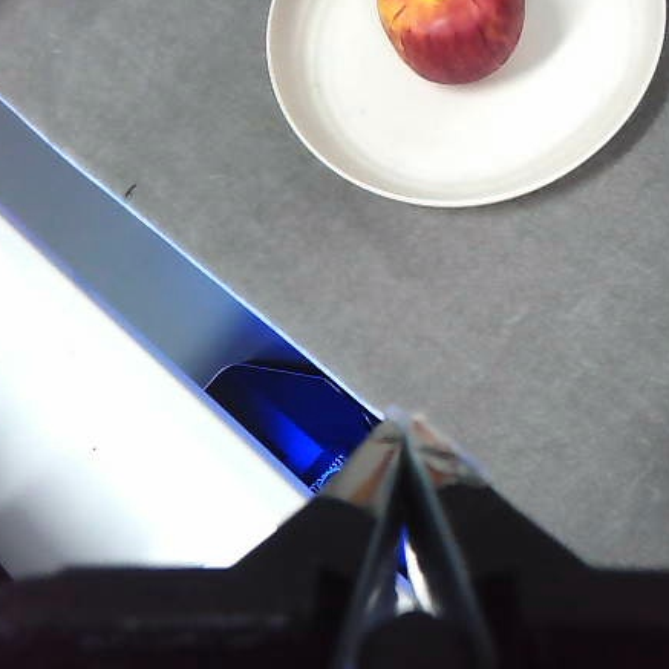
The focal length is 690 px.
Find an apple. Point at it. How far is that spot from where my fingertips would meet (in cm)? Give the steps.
Where the fingertips would meet: at (405, 432), depth ≈ 13.4 cm
Apple: at (450, 3), depth ≈ 30.6 cm
Ahead = object depth - fingertip depth = 30.6 - 13.4 = 17.2 cm
Right of the fingertips ≈ 2.0 cm
Down from the fingertips ≈ -15.6 cm
Straight-line distance = √(ahead² + right² + down²) = √(17.2² + 2.0² + (-15.6)²) = 23.3 cm
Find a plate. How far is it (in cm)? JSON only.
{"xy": [365, 104], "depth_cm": 36.9}
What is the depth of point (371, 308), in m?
0.349
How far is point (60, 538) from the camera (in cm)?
34.8
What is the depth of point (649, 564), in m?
0.302
